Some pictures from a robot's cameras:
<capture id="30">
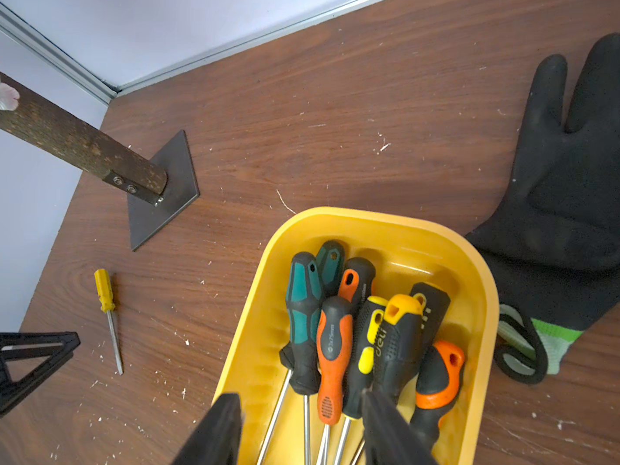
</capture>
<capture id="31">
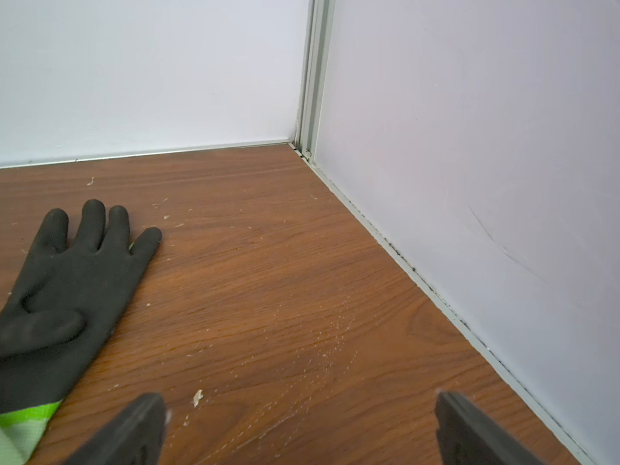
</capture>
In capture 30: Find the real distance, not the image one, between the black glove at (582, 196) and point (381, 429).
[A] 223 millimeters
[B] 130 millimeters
[A]
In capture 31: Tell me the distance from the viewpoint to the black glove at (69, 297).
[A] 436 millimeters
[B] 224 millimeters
[B]
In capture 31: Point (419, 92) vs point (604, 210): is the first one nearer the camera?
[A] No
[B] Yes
[A]
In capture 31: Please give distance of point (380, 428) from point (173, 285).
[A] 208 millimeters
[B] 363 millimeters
[A]
